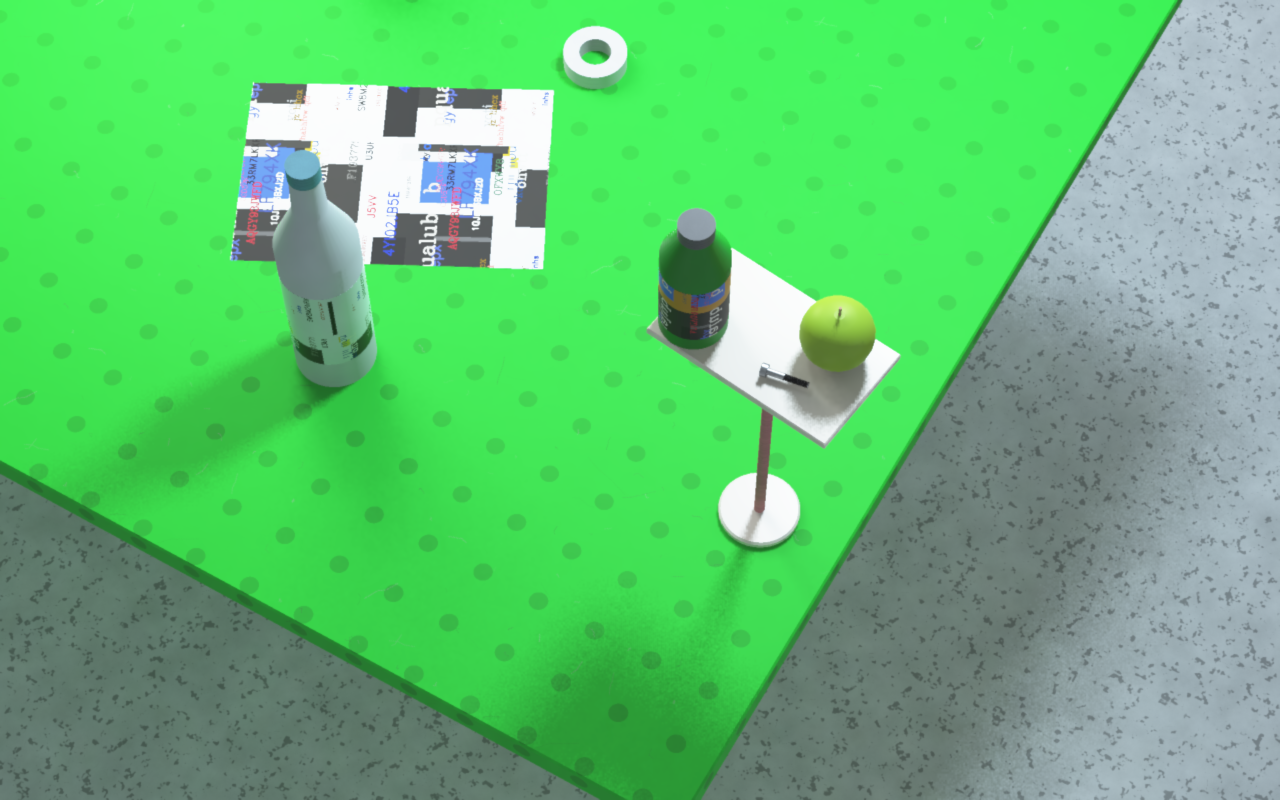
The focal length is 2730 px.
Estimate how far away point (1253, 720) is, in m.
3.298
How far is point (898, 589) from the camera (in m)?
3.386
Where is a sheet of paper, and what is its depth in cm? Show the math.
Position in the image: (405, 170)
Endpoints: (242, 171), (547, 179)
Size in the image = √((547 − 242)² + (179 − 171)²) = 305 px
Physical size ≈ 29.6 cm
Distance from the camera = focal length × physical size ÷ size in the image = 2730 × 29.6 ÷ 305 = 264.9 cm
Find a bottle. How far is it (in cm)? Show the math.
Position in the image: (694, 282)
Endpoints: (658, 279), (730, 279)
Size in the image = 730 − 658 = 72 px
Physical size ≈ 5.6 cm
Distance from the camera = focal length × physical size ÷ size in the image = 2730 × 5.6 ÷ 72 = 212.3 cm
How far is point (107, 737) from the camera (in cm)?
328.4
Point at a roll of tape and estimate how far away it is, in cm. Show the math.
Position in the image: (595, 43)
Endpoints: (564, 58), (626, 58)
Size in the image = 626 − 564 = 62 px
Physical size ≈ 6.1 cm
Distance from the camera = focal length × physical size ÷ size in the image = 2730 × 6.1 ÷ 62 = 268.6 cm
